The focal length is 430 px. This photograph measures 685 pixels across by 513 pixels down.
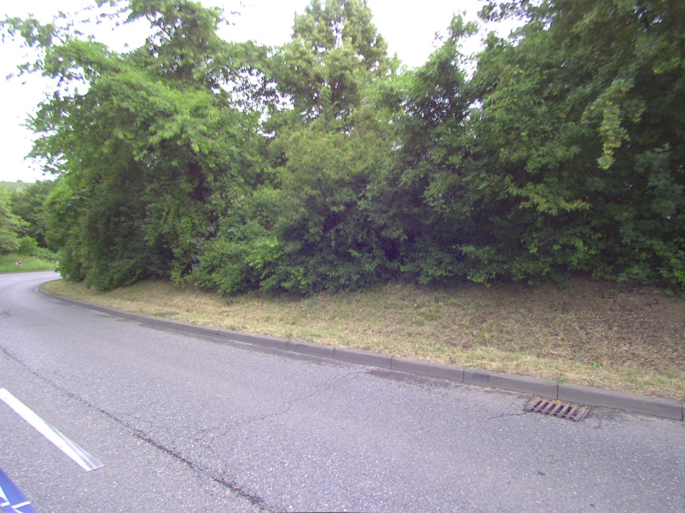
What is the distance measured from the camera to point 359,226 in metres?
9.06

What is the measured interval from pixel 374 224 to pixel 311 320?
92.0 inches

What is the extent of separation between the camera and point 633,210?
20.2ft

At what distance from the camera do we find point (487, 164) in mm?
7312

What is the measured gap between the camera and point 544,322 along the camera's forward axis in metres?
6.54

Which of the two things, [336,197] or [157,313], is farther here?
[157,313]

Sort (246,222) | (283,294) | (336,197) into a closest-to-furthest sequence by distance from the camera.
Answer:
(336,197)
(283,294)
(246,222)

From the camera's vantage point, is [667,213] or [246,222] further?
[246,222]

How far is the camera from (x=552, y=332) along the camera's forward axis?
6.25 meters

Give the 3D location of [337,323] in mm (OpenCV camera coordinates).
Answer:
(-113, 1286, 8412)

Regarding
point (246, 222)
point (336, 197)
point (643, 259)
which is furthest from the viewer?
point (246, 222)

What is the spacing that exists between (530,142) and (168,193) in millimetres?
10909

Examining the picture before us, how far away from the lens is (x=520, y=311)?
6.94m

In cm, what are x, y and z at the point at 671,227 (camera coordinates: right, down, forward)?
(459, -40, 617)

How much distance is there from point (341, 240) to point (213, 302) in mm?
4525

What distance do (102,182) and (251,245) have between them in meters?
11.5

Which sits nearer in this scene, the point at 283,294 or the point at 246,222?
the point at 283,294

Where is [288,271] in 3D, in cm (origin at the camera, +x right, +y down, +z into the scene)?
(-139, 38, 1091)

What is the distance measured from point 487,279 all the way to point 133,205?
41.2 ft

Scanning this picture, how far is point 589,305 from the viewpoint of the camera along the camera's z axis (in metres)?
6.53

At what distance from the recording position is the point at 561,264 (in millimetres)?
7449

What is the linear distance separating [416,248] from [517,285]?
2091 millimetres

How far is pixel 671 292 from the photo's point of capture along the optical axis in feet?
20.3
